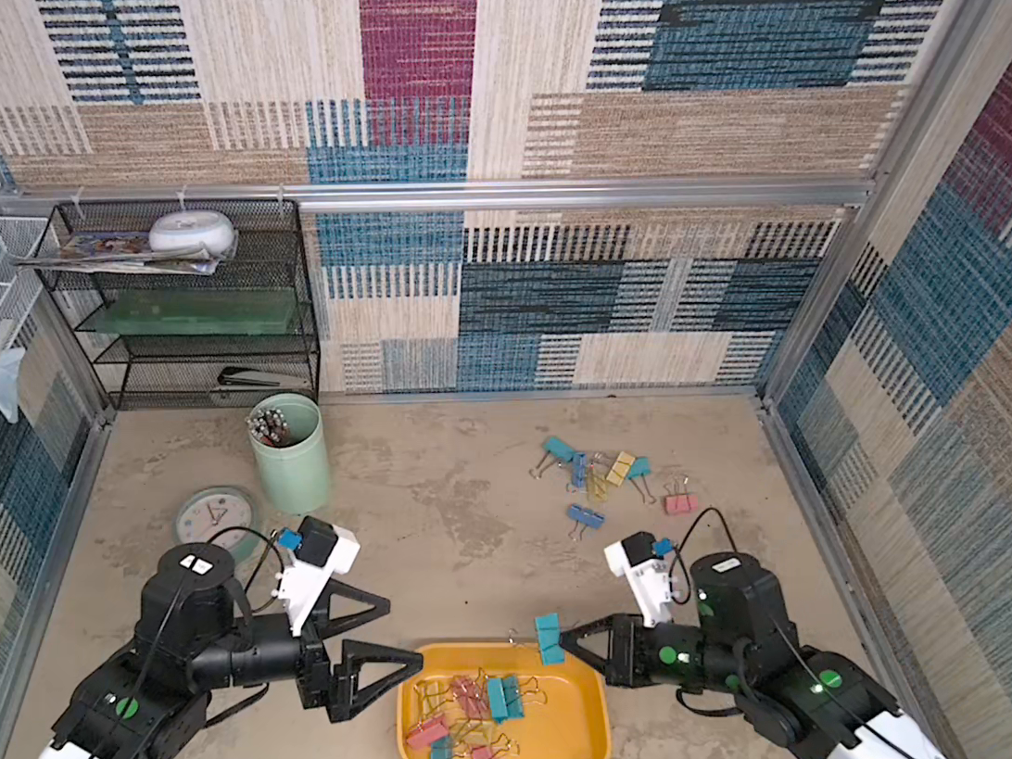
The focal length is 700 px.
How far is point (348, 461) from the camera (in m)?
1.146
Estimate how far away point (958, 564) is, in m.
0.855
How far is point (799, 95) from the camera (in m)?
0.875
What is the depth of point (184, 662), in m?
0.519
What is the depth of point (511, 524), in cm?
106.2
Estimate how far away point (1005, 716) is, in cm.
79.3
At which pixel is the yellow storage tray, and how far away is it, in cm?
(442, 658), 92.3 cm
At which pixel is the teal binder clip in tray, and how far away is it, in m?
(442, 749), 0.836 m
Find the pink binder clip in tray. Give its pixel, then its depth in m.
(423, 736), 0.844 m
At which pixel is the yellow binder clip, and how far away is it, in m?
(433, 695), 0.878 m
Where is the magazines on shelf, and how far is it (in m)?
(111, 250), 0.936 m
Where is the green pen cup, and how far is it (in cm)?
(287, 430), 96.4 cm
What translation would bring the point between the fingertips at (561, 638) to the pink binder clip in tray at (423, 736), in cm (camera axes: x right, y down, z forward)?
-14.4, 14.1, 9.7
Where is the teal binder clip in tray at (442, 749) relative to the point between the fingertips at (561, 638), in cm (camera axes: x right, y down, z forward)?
-12.2, 15.3, 9.0
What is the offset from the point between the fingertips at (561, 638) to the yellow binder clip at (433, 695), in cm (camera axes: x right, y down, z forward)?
-13.1, 10.3, 13.2
